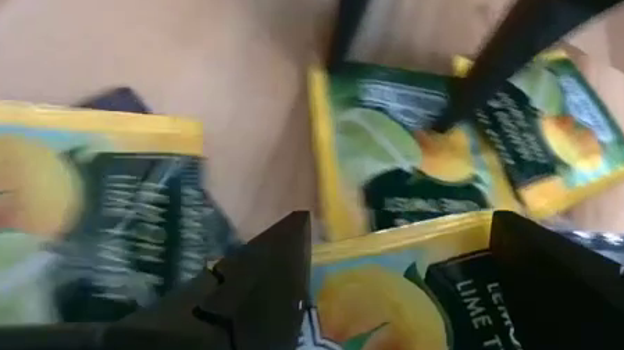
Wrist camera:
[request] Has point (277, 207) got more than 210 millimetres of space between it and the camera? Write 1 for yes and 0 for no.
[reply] 0
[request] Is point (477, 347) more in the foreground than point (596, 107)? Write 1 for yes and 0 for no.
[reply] 1
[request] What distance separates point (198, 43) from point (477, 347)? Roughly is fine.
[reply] 117 millimetres.
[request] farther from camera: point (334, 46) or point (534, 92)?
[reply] Point (534, 92).
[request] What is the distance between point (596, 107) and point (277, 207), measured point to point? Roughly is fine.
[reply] 147 millimetres.
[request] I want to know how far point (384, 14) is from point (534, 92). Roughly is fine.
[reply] 68 millimetres.
